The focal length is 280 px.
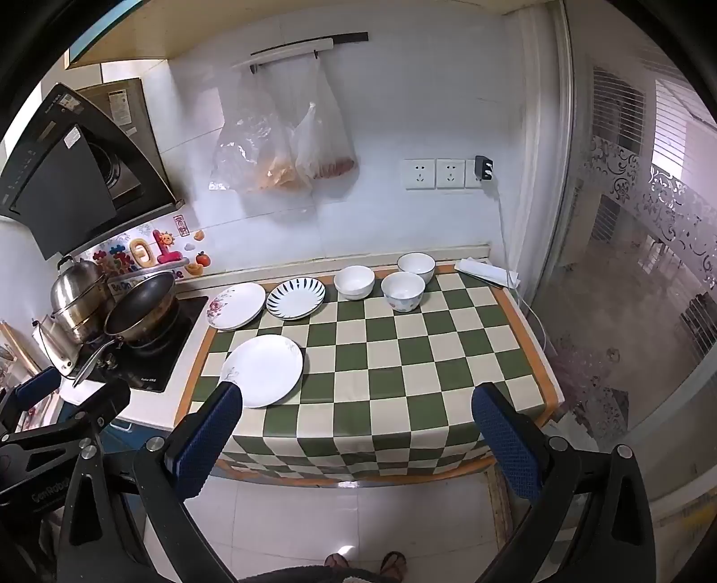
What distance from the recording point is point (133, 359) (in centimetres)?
69.6

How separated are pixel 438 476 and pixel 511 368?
0.404 metres

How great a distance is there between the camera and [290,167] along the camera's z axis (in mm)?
593

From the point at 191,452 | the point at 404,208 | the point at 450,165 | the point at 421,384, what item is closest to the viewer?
the point at 191,452

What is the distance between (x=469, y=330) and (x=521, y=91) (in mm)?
701

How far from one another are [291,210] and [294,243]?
0.381 feet

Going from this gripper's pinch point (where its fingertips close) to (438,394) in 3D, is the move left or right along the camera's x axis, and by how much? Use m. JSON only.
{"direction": "right", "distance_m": 0.169}

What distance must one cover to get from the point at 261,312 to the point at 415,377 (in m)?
0.488

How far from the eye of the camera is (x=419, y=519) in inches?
35.07

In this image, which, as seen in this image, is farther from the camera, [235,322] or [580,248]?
[235,322]

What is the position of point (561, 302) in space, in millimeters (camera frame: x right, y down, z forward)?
(583, -3, 642)

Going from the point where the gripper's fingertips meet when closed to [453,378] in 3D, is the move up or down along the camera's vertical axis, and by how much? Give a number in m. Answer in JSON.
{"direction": "down", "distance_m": 0.128}

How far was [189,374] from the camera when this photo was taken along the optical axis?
2.121 feet

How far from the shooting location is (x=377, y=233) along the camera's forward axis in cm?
84.3

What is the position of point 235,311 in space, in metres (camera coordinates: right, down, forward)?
(-0.386, 0.027, 0.824)

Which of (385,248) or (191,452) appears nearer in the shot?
(191,452)

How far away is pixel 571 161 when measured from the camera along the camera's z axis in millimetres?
464

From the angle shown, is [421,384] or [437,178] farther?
[437,178]

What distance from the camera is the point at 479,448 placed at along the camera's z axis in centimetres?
53.6

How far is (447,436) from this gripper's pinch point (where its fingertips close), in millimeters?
467

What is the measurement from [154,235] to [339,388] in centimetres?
84.9

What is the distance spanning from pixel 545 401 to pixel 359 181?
0.726 meters

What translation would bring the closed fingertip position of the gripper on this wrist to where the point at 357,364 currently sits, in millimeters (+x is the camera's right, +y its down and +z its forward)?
(0, 104, 499)

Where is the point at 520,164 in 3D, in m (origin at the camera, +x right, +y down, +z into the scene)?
(0.459, -0.390, 0.616)

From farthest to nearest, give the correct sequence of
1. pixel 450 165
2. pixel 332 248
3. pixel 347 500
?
pixel 347 500 → pixel 332 248 → pixel 450 165

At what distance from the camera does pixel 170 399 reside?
0.586m

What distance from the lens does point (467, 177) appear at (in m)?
0.706
